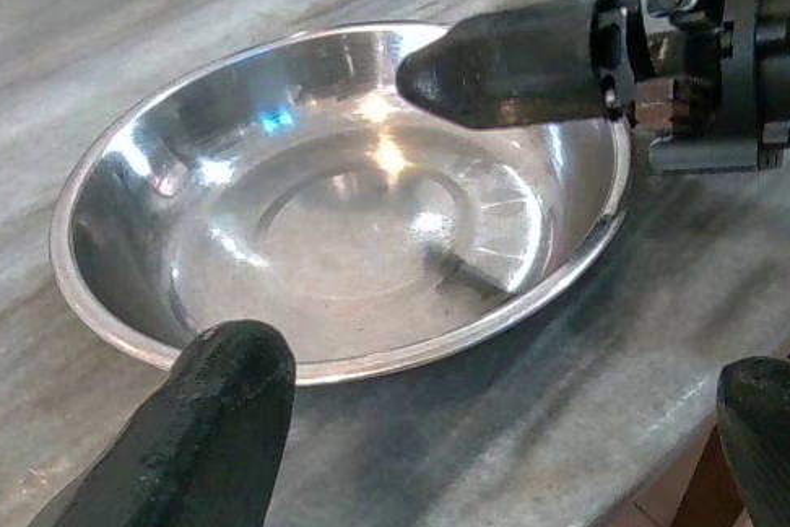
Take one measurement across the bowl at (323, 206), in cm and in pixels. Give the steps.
Actual span ≈ 15.4 cm
Endpoints: (50, 253), (627, 156)
Span in pixels = √((627 - 50)² + (253 - 156)²) = 585 px
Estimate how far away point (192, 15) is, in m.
0.324
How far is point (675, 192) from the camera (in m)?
0.213
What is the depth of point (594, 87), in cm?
15.9
